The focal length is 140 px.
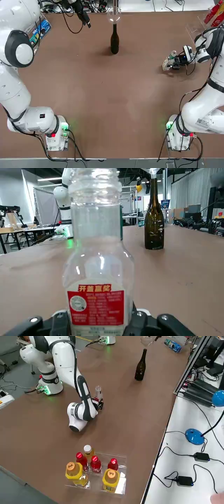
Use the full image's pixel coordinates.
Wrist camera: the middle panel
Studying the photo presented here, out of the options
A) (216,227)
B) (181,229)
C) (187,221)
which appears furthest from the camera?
(187,221)

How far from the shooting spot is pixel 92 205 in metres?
0.10

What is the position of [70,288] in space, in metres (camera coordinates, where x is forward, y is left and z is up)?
(0.096, 0.029, -0.026)

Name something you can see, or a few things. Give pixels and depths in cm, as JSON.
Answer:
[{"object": "uncapped drink", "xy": [98, 259], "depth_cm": 10.0}]

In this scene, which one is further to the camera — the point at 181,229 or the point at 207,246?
the point at 181,229

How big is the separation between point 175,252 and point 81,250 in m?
0.51

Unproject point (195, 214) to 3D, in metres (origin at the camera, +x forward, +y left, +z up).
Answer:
(1.370, -0.849, 0.394)

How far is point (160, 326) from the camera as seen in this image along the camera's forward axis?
0.313 ft

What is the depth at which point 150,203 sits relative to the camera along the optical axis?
581 mm

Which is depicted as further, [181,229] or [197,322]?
[181,229]

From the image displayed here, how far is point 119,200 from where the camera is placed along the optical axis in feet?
0.36

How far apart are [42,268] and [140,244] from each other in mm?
474

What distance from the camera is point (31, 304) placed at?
11.03 inches

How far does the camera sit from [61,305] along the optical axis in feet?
0.88

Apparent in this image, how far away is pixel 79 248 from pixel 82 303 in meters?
0.04

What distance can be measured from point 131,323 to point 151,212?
555mm

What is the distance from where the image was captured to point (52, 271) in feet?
1.48

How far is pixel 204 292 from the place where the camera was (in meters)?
0.27
